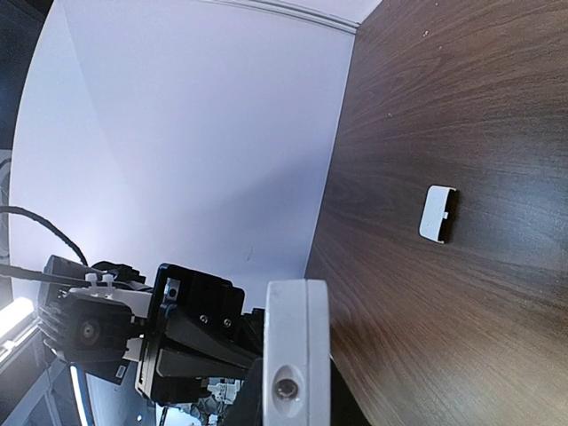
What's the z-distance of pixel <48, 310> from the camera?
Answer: 11.1 cm
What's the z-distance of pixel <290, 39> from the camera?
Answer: 71.6 cm
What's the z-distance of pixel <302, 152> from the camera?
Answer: 75.7 cm
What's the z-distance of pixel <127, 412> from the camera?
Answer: 397.3 cm
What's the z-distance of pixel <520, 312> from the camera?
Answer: 16.1 cm
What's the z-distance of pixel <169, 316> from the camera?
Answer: 16.9 cm
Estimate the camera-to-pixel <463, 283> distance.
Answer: 22.9 cm
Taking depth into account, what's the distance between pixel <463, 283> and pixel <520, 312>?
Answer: 6.9 cm
